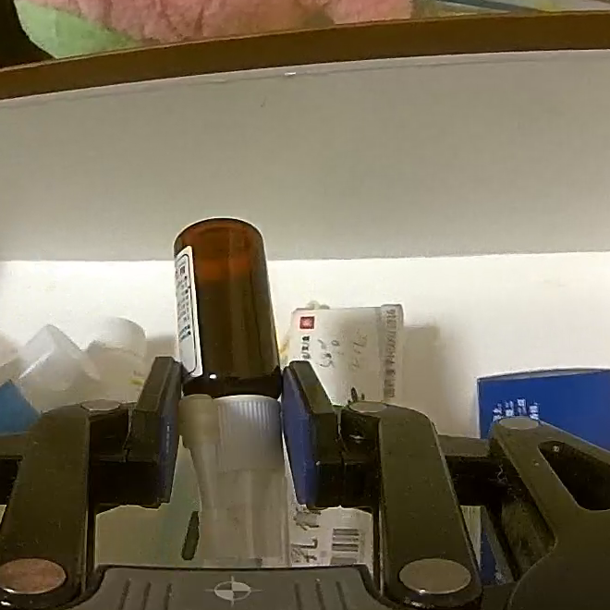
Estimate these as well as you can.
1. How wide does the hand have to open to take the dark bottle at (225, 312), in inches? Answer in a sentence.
The estimated width of the dark bottle at (225, 312) is 0.8 in.
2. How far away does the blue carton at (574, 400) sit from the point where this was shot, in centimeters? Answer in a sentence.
The z-distance from the camera to the blue carton at (574, 400) is 15.9 cm.
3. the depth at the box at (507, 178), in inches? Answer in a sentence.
Measured from the camera, the box at (507, 178) is 8.8 in away.
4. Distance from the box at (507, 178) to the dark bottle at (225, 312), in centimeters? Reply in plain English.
Straight-line distance, the dark bottle at (225, 312) to the box at (507, 178): 12.8 cm.
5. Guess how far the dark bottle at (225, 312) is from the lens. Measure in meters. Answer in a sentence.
The distance between the lens and the dark bottle at (225, 312) is 0.146 m.
